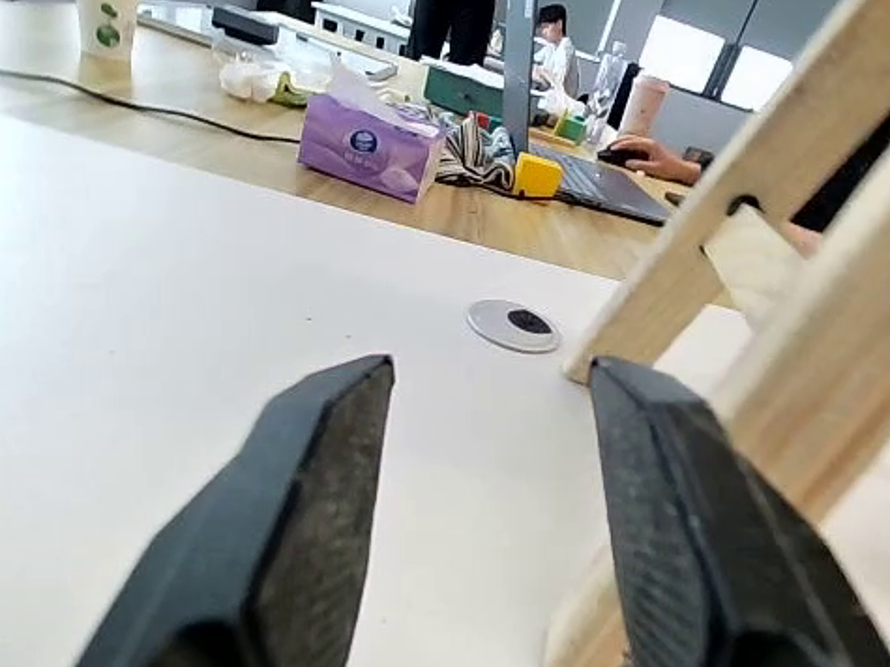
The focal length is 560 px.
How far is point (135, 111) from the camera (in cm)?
51.4
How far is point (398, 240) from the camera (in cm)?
41.6
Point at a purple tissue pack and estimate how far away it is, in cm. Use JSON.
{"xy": [383, 152], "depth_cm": 50.3}
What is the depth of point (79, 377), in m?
0.204
